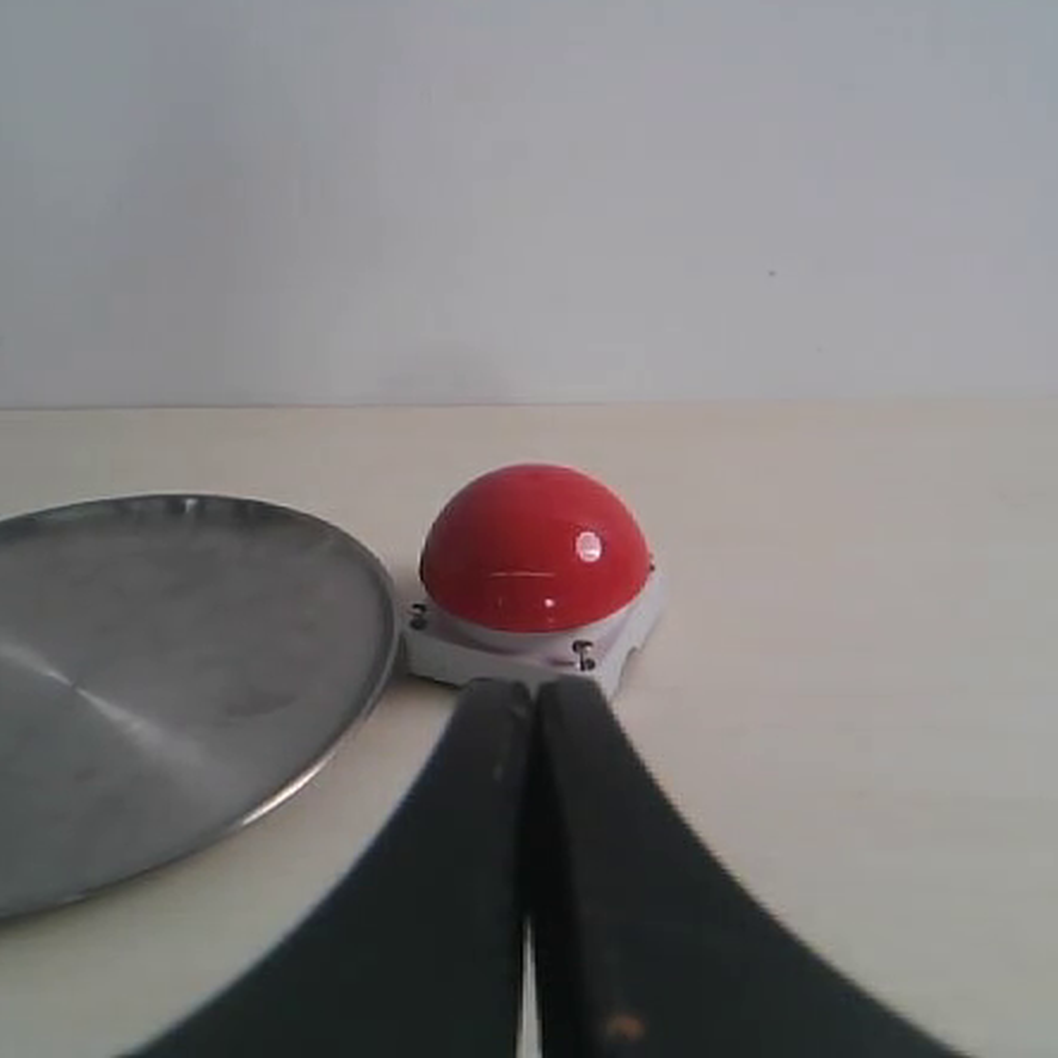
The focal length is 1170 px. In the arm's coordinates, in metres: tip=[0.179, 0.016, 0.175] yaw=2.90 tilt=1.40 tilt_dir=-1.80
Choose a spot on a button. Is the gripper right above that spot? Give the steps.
Button: pixel (536, 543)
Where the gripper would land: below the picture
Gap right in the picture: about -0.002 m
Gap up in the picture: about 0.282 m
Picture right, in the arm's axes = (cos(yaw), sin(yaw)) = (cos(2.90), sin(2.90)) = (-0.971, 0.239)
Picture up, in the arm's axes = (-sin(yaw), cos(yaw)) = (-0.239, -0.971)
Move = gap right * picture right + gap up * picture up = -0.002 * (-0.971, 0.239) + 0.282 * (-0.239, -0.971) = (-0.065, -0.274) m
Goal = tip + move = (0.179, 0.016) + (-0.065, -0.274) = (0.114, -0.258) m
Length of the move = sqrt((-0.065)^2 + (-0.274)^2) = 0.282 m
Lined up (within 0.02 m)? 0.282 >= 0.02, so no
